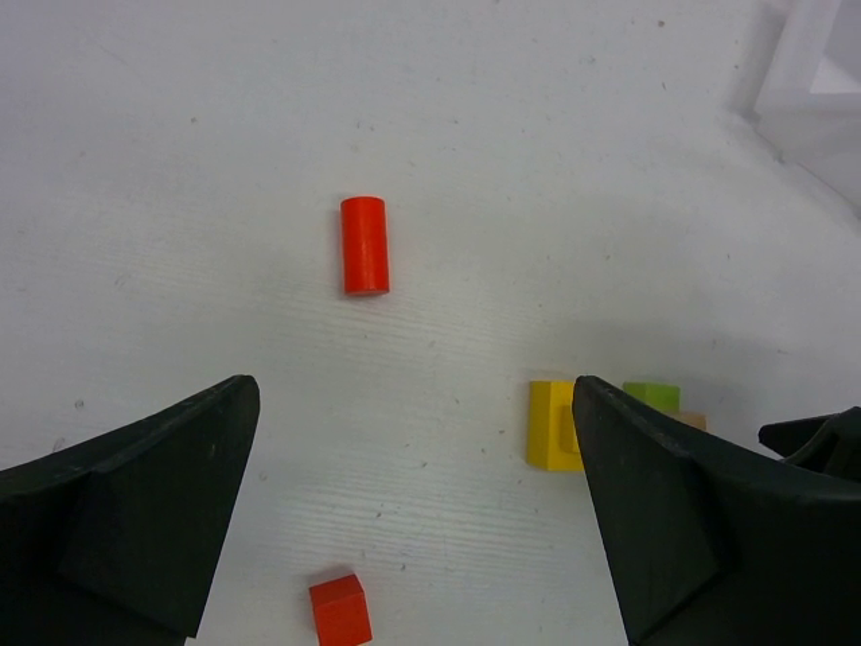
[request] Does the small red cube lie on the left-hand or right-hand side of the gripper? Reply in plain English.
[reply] I'd say left.
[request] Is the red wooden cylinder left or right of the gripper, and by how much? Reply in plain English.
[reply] That's 2.9 cm left.
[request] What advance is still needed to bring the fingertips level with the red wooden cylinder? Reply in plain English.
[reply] 13.4 cm.
